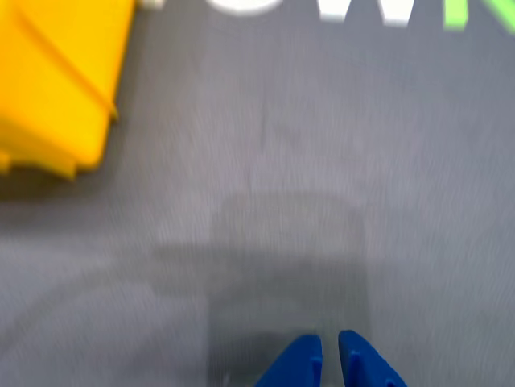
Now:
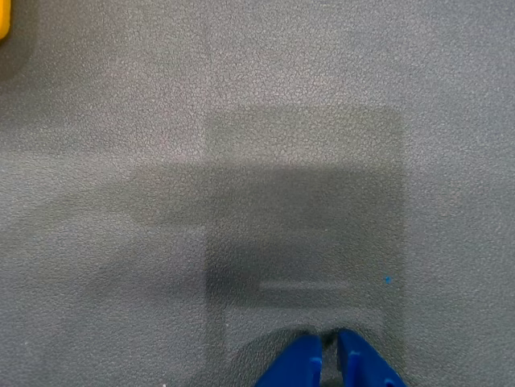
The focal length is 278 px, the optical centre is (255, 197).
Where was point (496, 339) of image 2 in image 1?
out of view
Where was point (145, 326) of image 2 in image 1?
out of view
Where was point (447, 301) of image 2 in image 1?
out of view
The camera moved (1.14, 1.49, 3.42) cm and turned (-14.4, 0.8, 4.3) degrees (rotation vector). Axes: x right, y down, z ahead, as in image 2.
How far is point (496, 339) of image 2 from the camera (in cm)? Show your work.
In image 1: out of view, so can't triangulate
Estimated depth: about 10.0 cm
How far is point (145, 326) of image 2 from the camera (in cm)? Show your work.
In image 1: out of view, so can't triangulate
Estimated depth: about 10.4 cm
